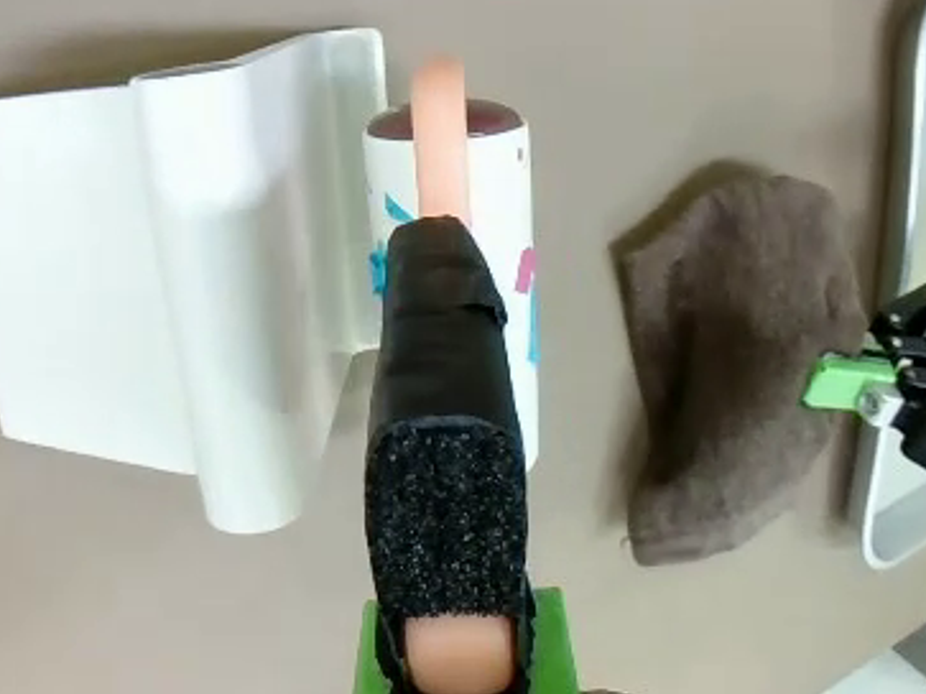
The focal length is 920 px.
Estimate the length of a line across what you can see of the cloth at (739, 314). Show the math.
Actual size ≈ 17.3 cm
Opposite edges: (731, 161), (751, 538)
Size in pixels = √((751 - 731)² + (538 - 161)²) = 378 px
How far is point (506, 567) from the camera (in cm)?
11.2
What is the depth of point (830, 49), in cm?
40.1
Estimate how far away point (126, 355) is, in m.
0.225
